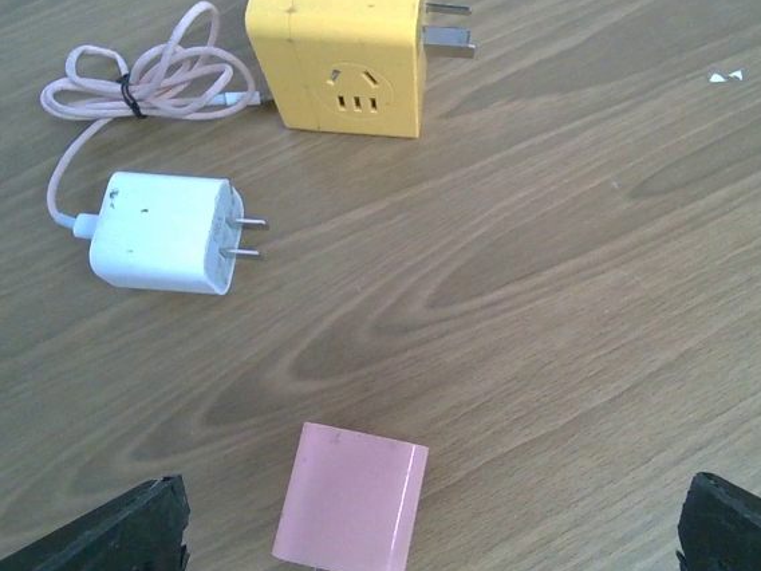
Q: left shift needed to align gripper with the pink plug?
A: yes
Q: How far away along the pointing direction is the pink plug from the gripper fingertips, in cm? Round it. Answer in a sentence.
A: The remaining forward travel before the fingers are even with the pink plug is 5 cm.
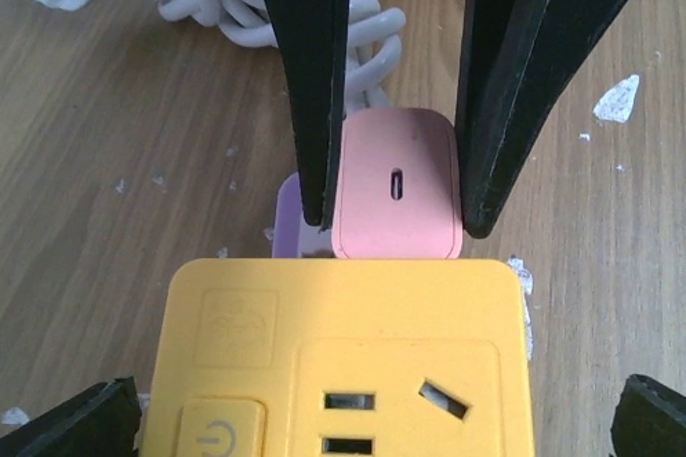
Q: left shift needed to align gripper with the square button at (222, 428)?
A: yes
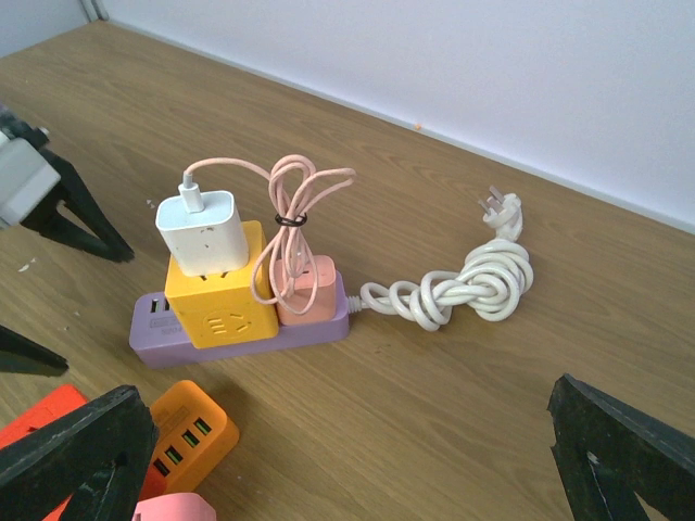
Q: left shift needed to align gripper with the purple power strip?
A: yes
